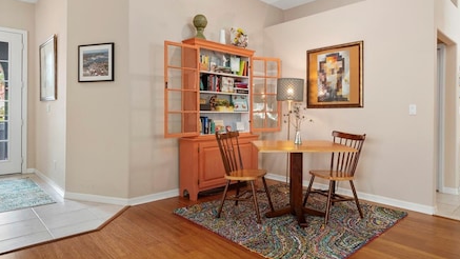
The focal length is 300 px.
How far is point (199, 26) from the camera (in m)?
4.01
